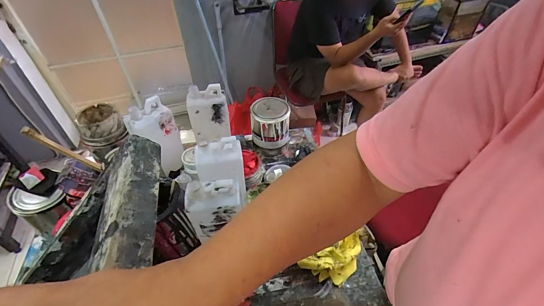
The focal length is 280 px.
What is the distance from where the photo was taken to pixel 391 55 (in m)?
1.940

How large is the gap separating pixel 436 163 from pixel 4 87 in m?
2.297

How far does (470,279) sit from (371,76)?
1.516 meters

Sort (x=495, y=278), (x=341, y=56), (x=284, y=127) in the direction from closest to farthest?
1. (x=495, y=278)
2. (x=284, y=127)
3. (x=341, y=56)

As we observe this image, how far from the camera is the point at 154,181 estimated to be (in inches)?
11.25

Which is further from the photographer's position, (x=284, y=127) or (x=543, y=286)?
(x=284, y=127)

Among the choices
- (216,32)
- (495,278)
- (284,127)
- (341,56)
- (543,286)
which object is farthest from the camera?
(216,32)

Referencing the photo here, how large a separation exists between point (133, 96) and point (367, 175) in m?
2.380

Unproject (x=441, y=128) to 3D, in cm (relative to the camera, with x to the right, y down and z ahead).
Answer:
(14.6, -2.1, 24.2)

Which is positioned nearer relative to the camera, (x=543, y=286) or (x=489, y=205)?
(x=543, y=286)

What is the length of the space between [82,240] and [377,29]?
1327 mm

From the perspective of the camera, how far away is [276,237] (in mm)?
225

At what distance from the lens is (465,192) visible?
0.250 metres

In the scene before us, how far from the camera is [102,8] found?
1788mm

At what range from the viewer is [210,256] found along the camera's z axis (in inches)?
8.01

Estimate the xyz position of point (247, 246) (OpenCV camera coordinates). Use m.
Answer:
(-0.018, 0.069, 0.208)

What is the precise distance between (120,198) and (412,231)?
0.611 m

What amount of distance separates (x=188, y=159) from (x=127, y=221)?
0.450m

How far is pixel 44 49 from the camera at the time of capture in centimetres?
196.3

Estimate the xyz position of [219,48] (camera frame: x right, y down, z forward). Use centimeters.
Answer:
(-38.3, -76.3, 205.5)

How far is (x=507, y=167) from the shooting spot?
0.694 feet

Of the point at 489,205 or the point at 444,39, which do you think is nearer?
the point at 489,205

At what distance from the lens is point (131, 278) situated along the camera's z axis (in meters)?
0.186
